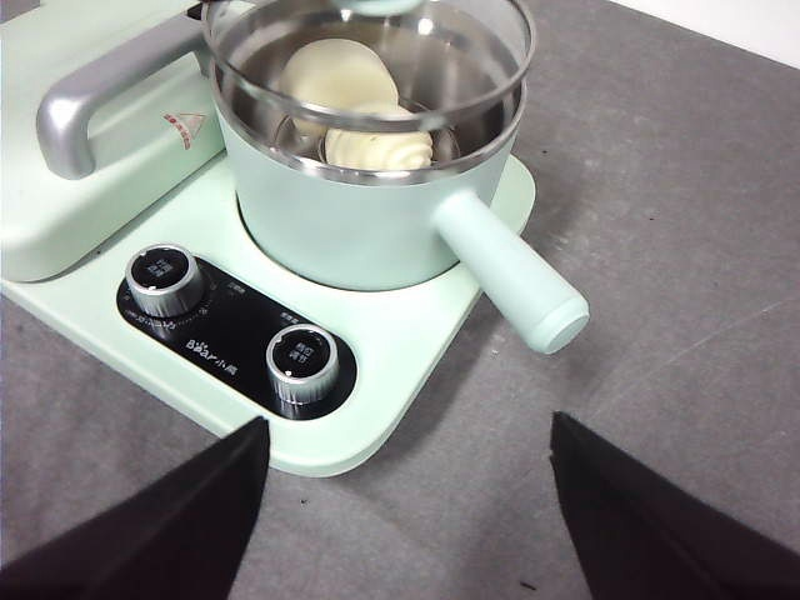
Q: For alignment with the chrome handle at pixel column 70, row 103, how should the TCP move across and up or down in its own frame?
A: You'd move 6.4 in left and 2.4 in up.
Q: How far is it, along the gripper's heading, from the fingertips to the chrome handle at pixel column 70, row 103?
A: Still 7.1 in.
